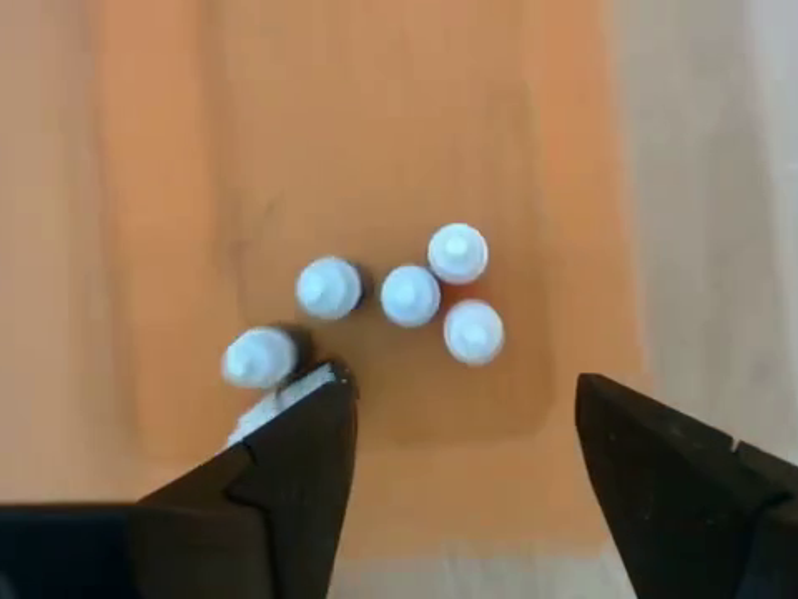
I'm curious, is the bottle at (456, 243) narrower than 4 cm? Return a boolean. true
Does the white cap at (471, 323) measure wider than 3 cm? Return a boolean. false
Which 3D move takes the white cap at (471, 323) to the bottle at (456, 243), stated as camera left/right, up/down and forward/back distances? 0.5 cm to the left, then 2.5 cm up, then 0.2 cm back
